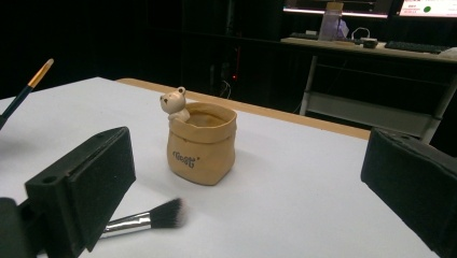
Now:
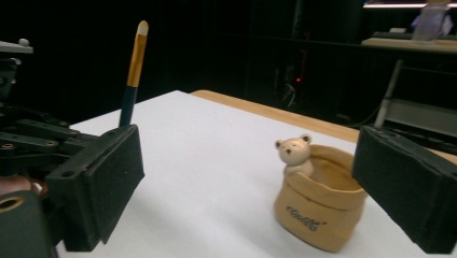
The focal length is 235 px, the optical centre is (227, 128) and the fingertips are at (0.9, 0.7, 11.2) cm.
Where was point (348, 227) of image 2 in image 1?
[219, 161]
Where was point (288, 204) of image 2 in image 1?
[173, 150]
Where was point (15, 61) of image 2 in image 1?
out of view
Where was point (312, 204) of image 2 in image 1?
[187, 144]
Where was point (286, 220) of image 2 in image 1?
[174, 165]
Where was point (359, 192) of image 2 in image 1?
[218, 127]
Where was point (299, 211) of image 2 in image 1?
[180, 152]
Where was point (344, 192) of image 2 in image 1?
[207, 128]
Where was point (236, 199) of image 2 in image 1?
[138, 158]
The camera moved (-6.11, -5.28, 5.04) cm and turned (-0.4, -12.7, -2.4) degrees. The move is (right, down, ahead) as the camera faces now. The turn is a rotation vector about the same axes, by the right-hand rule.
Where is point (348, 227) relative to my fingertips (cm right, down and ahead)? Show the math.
In image 1: (219, 161)
Lens distortion: small
Without the rotation = (219, 161) rotated by (0.4, 12.7, 2.4) degrees = (270, 161)
Disparity in x = 270 - 348 = -78 px
Pixels from centre = 270 - 227 = 43 px
Depth = (focal length · move right - pixels from centre · move ahead) / disparity = (235 · (-6.11) - 43 · 5.04) / (-78) = (-1435.85 - 216.72) / (-78) = -1652.57 / (-78) = 21.2 cm
Right of the camera = (x - centre x) · depth / focal length = (348 - 227) · 21.2 / 235 = 10.9 cm
Down from the camera = (y - centre y) · depth / focal length = (227 - 128) · 21.2 / 235 = 8.9 cm
From the fingertips = (right, down, depth) - fingertips = (10.9, 8.9, 21.2) - (0.9, 0.7, 11.2) = (10.0, 8.2, 10.0) cm
If I closed now, would that point be between the fingertips? no
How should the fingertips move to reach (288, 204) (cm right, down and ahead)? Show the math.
In image 1: (173, 150)
Lens distortion: small
Without the rotation = (173, 150) rotated by (0.4, 12.7, 2.4) degrees = (225, 147)
Disparity in x = 225 - 288 = -63 px
Pixels from centre = 225 - 227 = -2 px
Depth = (focal length · move right - pixels from centre · move ahead) / disparity = (235 · (-6.11) - (-2) · 5.04) / (-63) = (-1435.85 - (-10.08)) / (-63) = -1425.77 / (-63) = 22.6 cm
Right of the camera = (x - centre x) · depth / focal length = (288 - 227) · 22.6 / 235 = 5.9 cm
Down from the camera = (y - centre y) · depth / focal length = (204 - 128) · 22.6 / 235 = 7.3 cm
From the fingertips = (right, down, depth) - fingertips = (5.9, 7.3, 22.6) - (0.9, 0.7, 11.2) = (5.0, 6.6, 11.4) cm
If I closed now, would that point be between the fingertips? no
